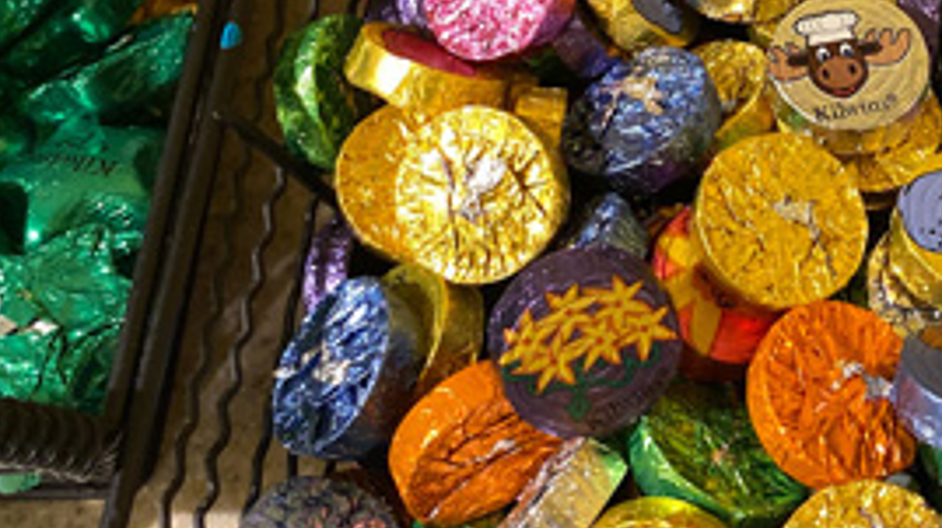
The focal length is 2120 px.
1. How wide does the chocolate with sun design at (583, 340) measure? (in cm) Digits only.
4
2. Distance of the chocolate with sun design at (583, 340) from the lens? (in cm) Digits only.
40
